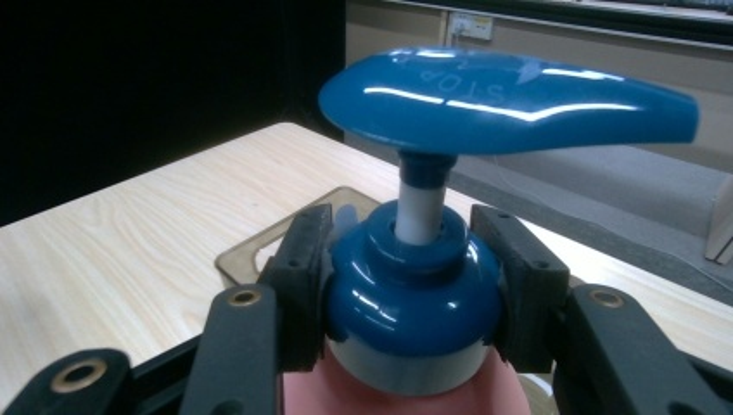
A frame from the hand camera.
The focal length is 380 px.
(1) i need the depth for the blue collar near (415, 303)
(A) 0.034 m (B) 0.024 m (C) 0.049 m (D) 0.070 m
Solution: D
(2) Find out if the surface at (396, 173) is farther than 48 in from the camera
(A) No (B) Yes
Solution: A
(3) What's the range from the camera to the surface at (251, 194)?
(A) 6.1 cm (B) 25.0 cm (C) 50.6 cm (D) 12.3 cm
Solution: C
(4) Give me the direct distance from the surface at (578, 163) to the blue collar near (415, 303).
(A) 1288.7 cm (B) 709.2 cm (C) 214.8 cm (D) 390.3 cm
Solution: C
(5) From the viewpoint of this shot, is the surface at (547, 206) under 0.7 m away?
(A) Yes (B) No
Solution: B
